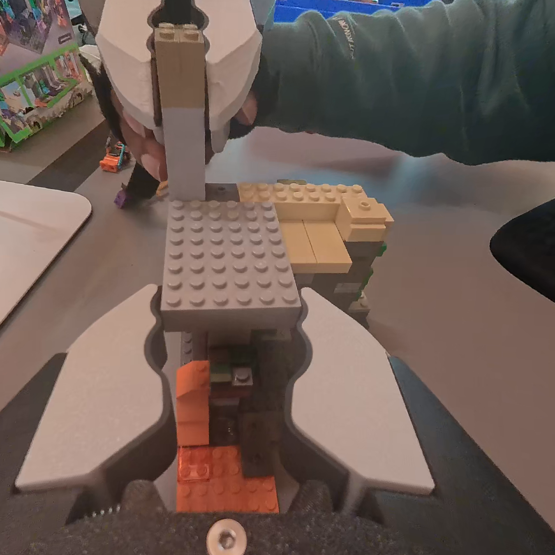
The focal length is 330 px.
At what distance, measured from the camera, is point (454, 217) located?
0.371 metres

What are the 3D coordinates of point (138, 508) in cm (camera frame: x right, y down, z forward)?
(-2.3, 3.9, 4.9)

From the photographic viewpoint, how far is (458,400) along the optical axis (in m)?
0.216

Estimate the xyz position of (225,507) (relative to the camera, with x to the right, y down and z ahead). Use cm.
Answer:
(-2.6, 11.2, 14.6)

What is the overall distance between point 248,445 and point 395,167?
37.6cm

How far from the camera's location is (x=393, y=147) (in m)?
0.339

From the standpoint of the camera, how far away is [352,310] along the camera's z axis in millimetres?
207

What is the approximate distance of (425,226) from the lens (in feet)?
1.154

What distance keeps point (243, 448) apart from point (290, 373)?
4.5 cm

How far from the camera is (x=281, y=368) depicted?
0.173 metres

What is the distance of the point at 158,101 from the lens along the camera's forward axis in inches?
5.07

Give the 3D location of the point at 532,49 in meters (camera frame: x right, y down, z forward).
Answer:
(0.180, -0.161, 0.288)

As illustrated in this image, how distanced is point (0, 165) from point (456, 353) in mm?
442

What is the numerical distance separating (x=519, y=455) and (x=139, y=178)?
33.3cm

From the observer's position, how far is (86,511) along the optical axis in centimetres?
5.2

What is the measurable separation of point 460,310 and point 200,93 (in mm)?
242

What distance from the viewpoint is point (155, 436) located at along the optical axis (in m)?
0.063

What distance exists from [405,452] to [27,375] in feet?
0.663
